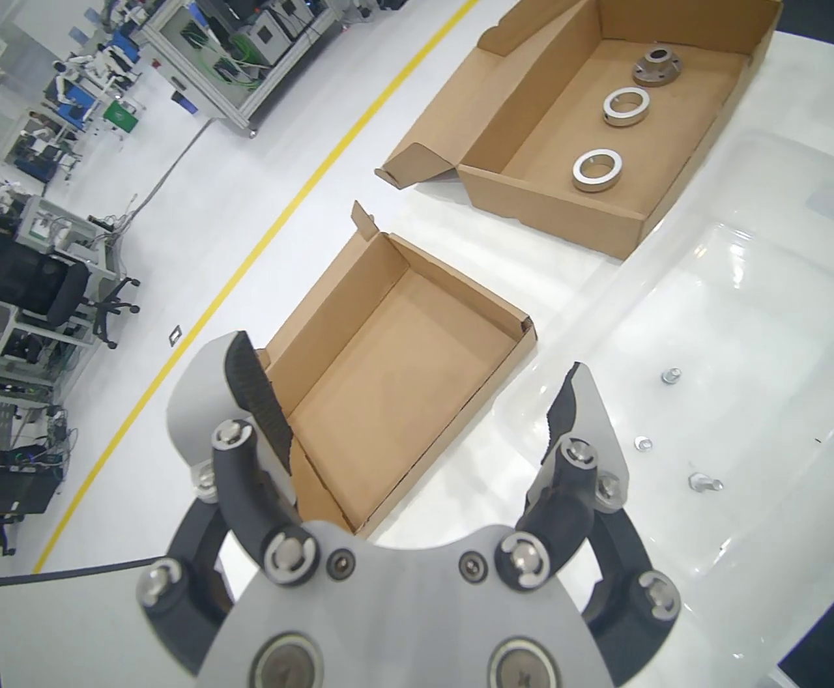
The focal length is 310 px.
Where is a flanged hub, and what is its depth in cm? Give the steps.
Location: (657, 66)
Endpoints: (639, 85), (674, 54)
Span in pixels = sqrt((674 - 639)^2 + (85 - 54)^2) = 47 px
Real span: about 5.0 cm
Distance = focal length * real span / span in pixels = 310 * 5.0 / 47 = 33.0 cm
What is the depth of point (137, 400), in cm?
204.9
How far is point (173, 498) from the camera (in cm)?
158.0
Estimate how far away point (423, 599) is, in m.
0.055
